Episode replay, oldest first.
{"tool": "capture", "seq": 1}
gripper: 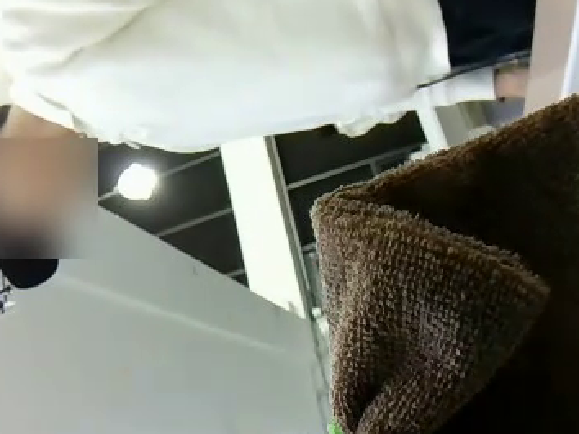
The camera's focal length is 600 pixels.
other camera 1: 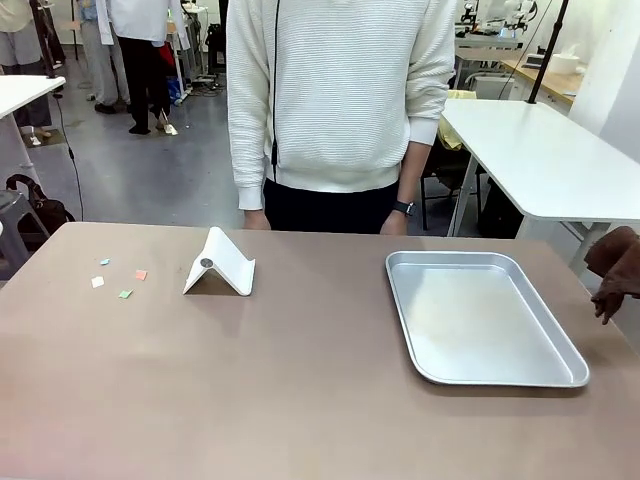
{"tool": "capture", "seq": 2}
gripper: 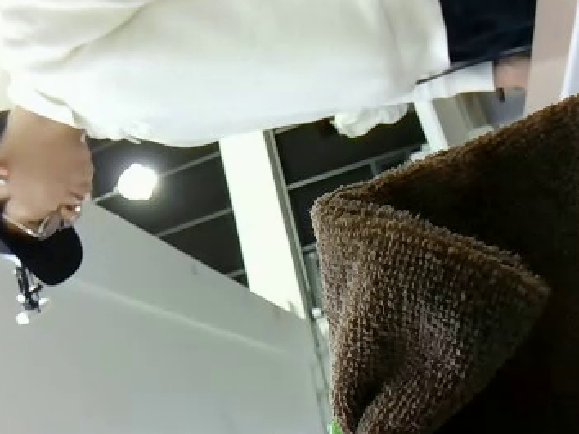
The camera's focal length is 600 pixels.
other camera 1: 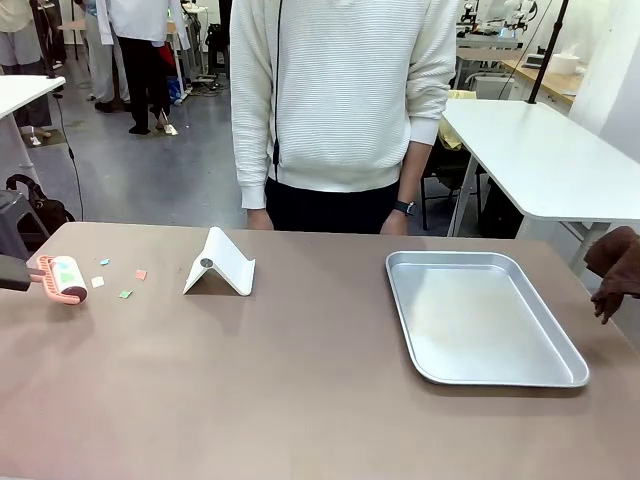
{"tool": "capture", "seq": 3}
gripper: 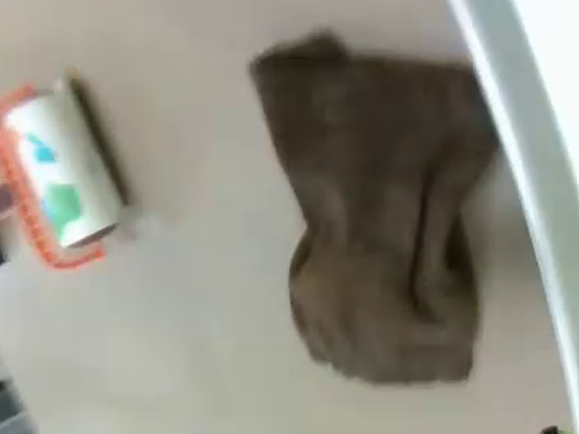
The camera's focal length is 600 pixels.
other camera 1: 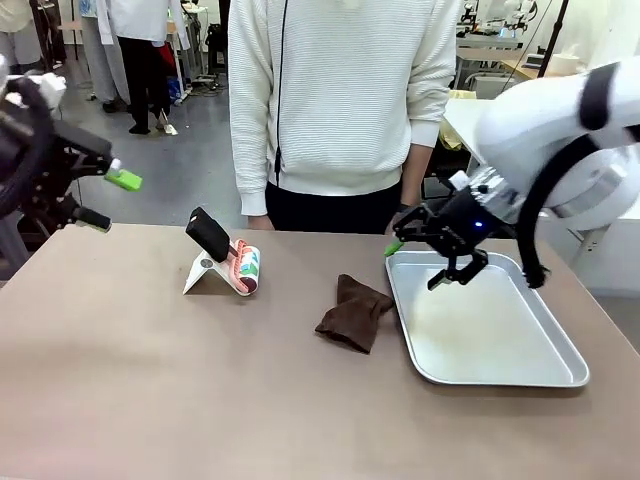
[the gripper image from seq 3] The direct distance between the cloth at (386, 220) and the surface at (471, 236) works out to 0.04m.
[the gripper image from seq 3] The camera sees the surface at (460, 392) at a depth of 0.29m.
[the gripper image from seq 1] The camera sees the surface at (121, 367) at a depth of 2.91m.
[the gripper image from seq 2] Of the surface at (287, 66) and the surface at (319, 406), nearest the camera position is the surface at (287, 66).
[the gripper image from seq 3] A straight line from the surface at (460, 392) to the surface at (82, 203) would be 0.26m long.
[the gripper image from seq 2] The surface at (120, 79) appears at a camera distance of 0.68m.
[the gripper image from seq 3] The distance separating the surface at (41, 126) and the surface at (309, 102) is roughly 0.20m.
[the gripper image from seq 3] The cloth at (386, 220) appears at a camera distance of 0.26m.
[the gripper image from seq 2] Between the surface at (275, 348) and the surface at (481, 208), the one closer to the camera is the surface at (481, 208).
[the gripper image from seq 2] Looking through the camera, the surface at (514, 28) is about 0.69m away.
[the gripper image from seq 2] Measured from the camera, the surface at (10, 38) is 0.62m away.
